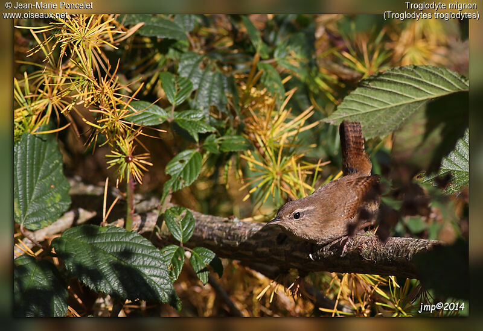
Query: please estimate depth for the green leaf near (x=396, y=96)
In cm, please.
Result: 33.3
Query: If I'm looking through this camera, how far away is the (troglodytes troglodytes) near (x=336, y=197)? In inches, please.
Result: 14.1
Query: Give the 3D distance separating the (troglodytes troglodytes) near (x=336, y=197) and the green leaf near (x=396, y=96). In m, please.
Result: 0.069
